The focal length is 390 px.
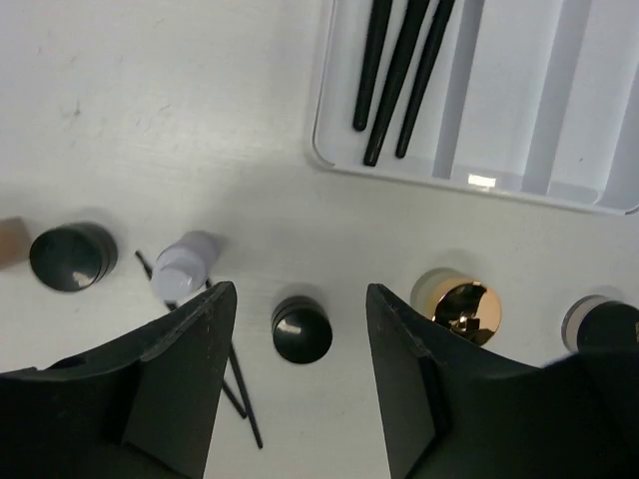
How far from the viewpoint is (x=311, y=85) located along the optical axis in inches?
11.15

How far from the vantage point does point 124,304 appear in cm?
29.4

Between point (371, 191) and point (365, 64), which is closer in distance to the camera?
point (365, 64)

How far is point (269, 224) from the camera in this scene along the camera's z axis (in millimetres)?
299

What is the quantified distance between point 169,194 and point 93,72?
94mm

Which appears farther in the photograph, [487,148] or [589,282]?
[589,282]

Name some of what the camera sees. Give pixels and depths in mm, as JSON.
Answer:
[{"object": "tray", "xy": [499, 90], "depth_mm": 302}, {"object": "jar", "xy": [457, 304], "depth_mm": 284}]

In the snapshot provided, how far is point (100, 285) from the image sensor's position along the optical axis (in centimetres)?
28.9

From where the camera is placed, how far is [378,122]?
28.5 centimetres

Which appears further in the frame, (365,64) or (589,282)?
(589,282)

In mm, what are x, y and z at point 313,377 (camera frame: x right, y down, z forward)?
(-2, 110, 327)

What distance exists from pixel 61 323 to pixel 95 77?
180 mm

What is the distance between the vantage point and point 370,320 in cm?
14.0

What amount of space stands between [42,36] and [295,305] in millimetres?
249

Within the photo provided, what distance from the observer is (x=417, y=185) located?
310 millimetres

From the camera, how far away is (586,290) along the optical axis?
1.151 ft

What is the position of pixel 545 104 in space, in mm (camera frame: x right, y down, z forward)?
(185, -114, 310)

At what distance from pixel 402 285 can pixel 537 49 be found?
21.3cm
